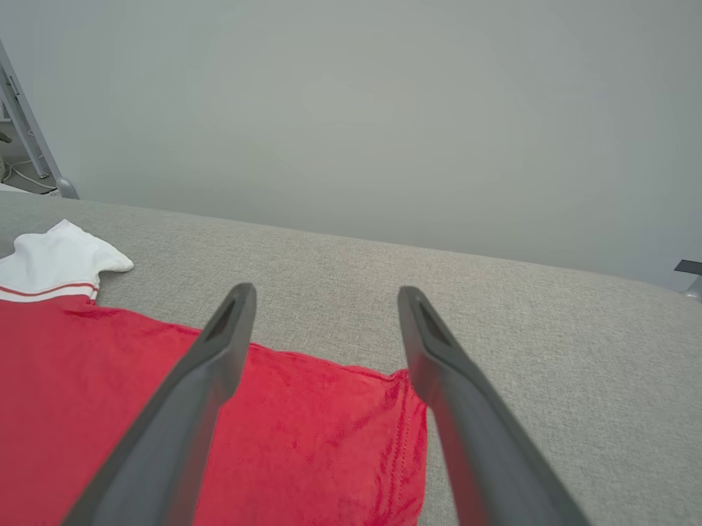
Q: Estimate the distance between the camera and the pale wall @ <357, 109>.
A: 20.1 inches.
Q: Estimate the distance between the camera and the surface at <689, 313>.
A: 14.5 inches.
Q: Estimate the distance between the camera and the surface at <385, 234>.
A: 24.7 inches.
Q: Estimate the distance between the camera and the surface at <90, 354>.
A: 9.7 inches.
